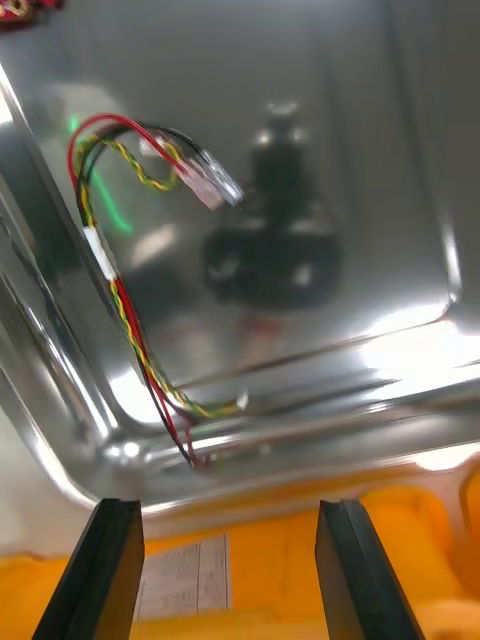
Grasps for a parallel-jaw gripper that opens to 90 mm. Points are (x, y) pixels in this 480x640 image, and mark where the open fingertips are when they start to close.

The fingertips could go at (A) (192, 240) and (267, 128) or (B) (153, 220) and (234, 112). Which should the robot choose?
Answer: B

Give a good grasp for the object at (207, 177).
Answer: [[158, 196], [203, 127]]

